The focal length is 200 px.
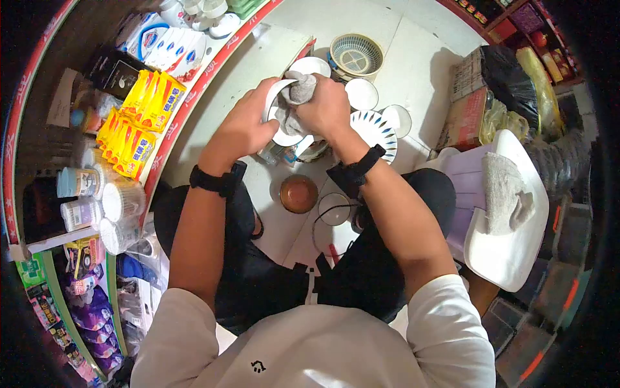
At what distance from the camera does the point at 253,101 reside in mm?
268

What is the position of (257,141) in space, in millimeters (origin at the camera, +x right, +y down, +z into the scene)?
(-65, -65, 268)

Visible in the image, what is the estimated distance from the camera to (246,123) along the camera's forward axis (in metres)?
0.26

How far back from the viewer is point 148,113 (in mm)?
244

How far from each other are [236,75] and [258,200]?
1.693 ft

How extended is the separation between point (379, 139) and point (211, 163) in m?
0.50

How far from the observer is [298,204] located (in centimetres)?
72.2

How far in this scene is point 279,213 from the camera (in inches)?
31.84

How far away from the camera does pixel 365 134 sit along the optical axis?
22.31 inches

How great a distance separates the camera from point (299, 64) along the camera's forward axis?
23.39 inches

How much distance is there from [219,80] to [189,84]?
42.1 cm

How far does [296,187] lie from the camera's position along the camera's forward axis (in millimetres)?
721

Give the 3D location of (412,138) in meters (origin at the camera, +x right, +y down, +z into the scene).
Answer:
(0.486, -0.221, 0.771)

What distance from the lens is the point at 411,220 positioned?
0.804ft

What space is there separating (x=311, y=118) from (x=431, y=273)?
0.30 meters

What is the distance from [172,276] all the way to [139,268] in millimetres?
546

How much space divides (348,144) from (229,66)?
0.66 meters

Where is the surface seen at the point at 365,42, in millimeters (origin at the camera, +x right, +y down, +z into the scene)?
(262, -622, 649)
